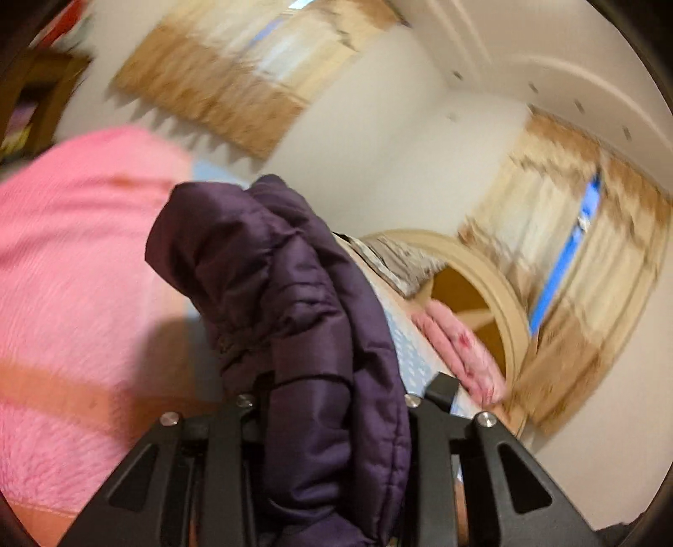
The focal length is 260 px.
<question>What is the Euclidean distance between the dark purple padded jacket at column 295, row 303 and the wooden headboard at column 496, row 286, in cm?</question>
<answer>about 150.2 cm</answer>
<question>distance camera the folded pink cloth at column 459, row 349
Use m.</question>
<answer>about 0.934 m</answer>
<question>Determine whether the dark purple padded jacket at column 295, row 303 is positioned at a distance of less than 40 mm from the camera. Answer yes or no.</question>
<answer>no</answer>
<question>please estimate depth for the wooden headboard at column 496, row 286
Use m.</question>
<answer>about 1.236 m</answer>
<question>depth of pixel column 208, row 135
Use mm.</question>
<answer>about 1437 mm</answer>
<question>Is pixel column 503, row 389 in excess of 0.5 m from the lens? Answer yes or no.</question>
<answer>yes</answer>
